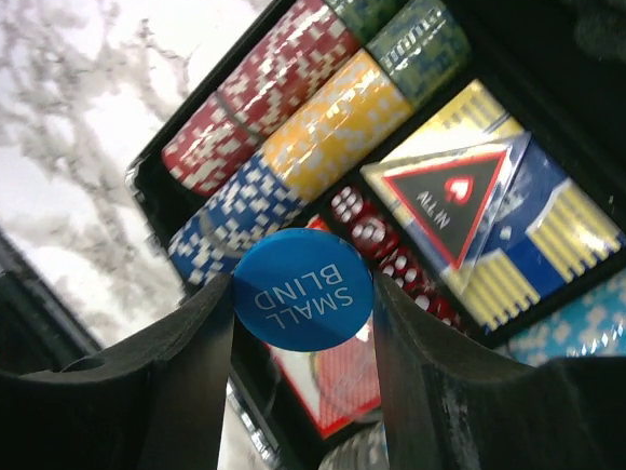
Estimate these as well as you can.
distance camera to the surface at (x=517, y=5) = 16cm
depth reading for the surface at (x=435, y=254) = 18cm
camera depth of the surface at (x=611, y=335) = 15cm
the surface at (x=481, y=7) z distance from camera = 17cm
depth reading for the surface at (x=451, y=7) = 17cm
